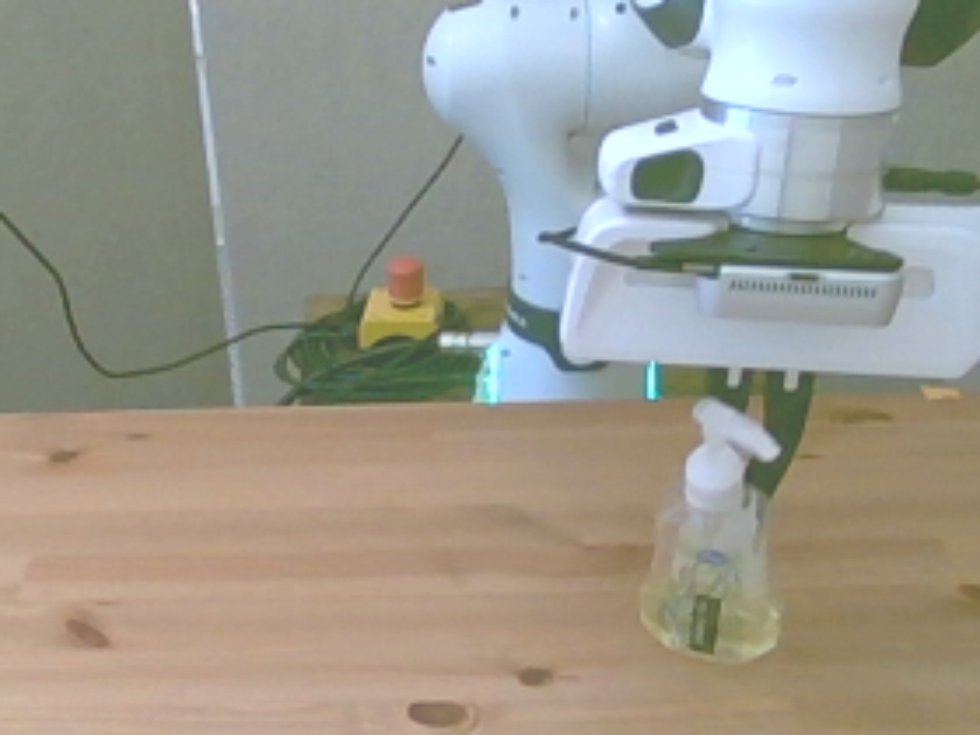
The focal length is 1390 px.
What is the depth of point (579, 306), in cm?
65.7
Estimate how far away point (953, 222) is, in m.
0.624
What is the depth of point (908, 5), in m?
0.578
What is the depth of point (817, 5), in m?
0.565
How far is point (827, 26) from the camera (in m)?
0.570
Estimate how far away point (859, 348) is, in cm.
65.2
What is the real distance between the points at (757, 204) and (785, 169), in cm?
1.9
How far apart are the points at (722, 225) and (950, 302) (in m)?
0.111
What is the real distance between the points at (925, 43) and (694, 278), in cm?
16.6
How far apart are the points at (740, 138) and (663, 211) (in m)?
0.045
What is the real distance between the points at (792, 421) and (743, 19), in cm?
19.5
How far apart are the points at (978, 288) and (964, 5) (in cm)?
13.8
